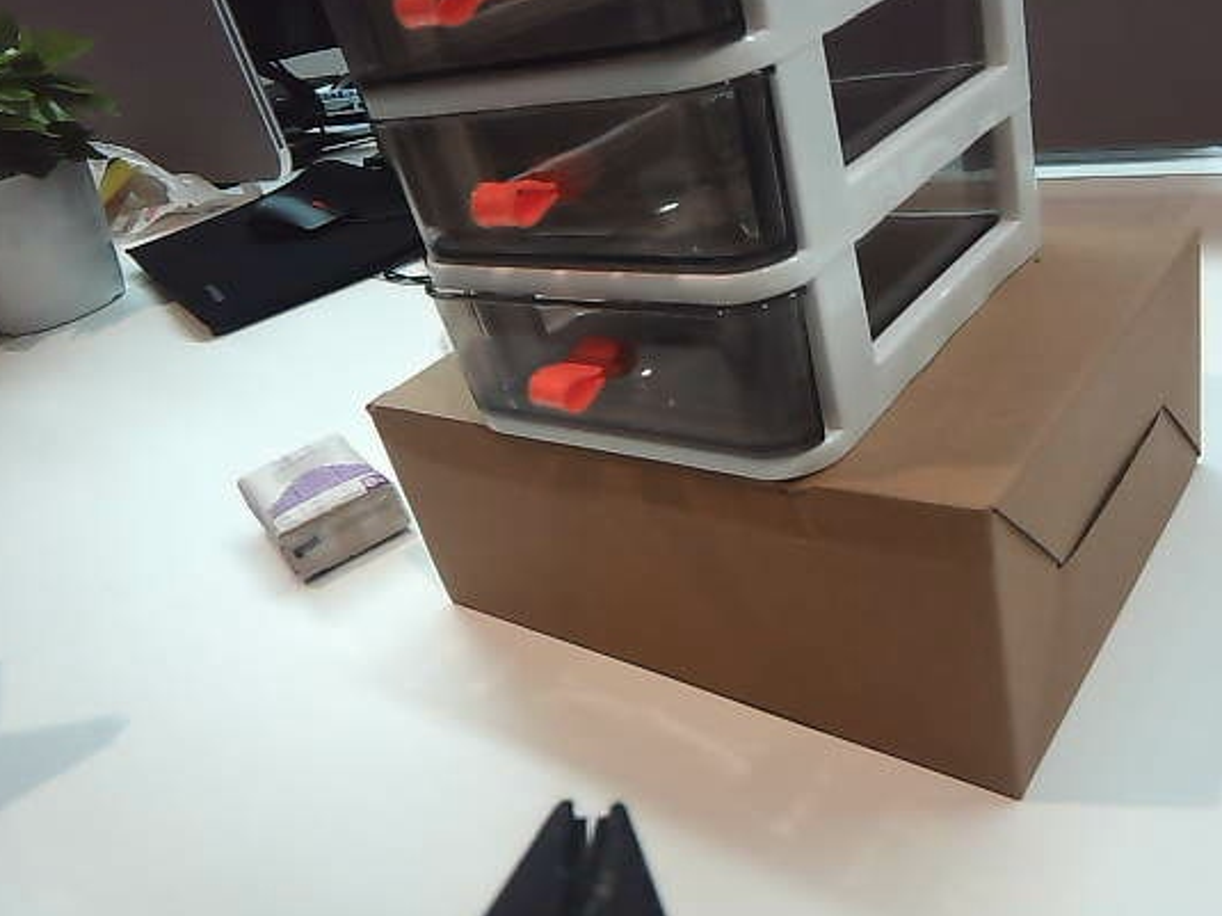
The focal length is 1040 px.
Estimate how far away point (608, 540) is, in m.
0.33
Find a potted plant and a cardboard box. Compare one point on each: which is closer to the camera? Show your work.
Potted plant: pixel (30, 252), depth ~ 91.7 cm
Cardboard box: pixel (914, 599), depth ~ 26.1 cm
Compare the depths: 26.1 < 91.7
Closer: cardboard box
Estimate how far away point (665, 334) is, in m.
0.27
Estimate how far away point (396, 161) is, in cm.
29.8
